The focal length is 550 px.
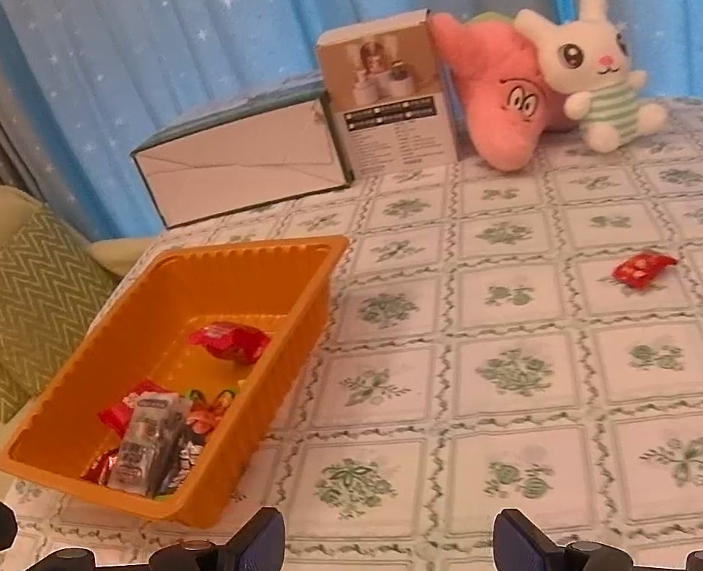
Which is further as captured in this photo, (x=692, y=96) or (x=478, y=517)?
(x=692, y=96)

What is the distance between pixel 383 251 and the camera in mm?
540

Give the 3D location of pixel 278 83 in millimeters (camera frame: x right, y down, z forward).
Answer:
(-108, -299, 786)

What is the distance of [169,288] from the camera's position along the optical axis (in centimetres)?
53.3

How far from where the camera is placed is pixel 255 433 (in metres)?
0.366

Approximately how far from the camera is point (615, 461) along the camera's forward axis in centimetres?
28.5

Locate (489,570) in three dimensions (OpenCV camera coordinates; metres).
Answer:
(0.071, 0.145, 0.257)

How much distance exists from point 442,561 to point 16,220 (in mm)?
1389

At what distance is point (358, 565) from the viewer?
11.13 inches

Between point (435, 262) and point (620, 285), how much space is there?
163mm

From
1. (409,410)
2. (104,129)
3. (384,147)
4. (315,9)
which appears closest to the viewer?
(409,410)

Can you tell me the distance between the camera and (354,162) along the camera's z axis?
2.284 feet

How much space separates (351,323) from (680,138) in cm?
46.9

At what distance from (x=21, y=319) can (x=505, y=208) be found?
3.562 ft

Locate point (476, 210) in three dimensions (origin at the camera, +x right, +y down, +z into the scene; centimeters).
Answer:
(12.4, -7.7, 55.6)

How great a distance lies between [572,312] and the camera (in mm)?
397

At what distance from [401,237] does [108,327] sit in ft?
0.945

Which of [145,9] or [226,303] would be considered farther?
[145,9]

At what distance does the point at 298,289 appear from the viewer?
0.486 metres

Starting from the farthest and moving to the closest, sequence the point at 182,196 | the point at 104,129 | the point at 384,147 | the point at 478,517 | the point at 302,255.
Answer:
the point at 104,129
the point at 182,196
the point at 384,147
the point at 302,255
the point at 478,517

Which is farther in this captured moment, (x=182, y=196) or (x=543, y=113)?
(x=182, y=196)

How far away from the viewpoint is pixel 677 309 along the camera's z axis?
368 mm

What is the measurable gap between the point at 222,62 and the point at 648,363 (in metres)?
0.950
